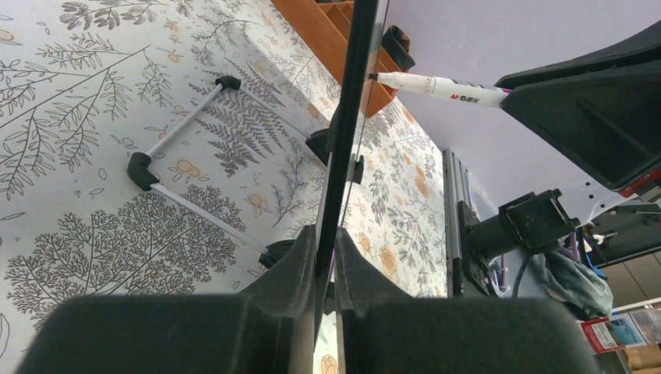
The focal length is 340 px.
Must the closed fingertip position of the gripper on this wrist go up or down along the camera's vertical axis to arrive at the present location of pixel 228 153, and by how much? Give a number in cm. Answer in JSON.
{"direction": "up", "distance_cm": 4.9}

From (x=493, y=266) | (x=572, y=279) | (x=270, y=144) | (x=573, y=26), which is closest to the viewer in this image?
(x=270, y=144)

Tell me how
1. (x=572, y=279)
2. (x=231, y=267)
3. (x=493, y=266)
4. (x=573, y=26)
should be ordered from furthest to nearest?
(x=572, y=279) → (x=573, y=26) → (x=493, y=266) → (x=231, y=267)

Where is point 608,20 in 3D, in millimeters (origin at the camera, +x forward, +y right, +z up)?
(626, 521, 321)

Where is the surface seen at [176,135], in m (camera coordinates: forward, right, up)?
(0.250, -0.117, 0.041)

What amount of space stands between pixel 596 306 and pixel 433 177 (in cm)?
51.8

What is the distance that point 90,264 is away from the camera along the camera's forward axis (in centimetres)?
16.9

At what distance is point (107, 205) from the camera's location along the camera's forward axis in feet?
0.619

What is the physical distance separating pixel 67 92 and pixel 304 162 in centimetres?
20.3

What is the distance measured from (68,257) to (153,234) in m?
0.043

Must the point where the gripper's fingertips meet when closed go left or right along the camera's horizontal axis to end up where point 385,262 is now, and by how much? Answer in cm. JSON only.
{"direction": "right", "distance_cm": 6.1}

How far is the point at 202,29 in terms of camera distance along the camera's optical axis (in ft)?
1.111

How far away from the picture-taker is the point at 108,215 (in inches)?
7.34

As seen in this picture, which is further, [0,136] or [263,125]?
[263,125]

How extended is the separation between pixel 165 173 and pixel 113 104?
0.188 feet

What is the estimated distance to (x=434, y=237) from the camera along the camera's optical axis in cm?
50.0

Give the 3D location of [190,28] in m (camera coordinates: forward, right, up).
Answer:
(0.325, -0.139, 0.159)

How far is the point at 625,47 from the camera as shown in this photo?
18.5cm

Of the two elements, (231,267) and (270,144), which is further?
(270,144)

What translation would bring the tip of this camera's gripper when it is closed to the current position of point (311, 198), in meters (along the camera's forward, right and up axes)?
(0.182, -0.018, 0.011)

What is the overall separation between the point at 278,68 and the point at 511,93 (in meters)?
0.305

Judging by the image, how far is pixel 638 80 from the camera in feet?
0.533

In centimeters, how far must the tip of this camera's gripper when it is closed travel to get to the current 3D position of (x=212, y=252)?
10.9

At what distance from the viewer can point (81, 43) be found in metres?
0.229

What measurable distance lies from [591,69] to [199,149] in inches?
10.22

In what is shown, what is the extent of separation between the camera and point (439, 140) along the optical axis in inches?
32.52

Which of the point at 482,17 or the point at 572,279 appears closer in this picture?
the point at 482,17
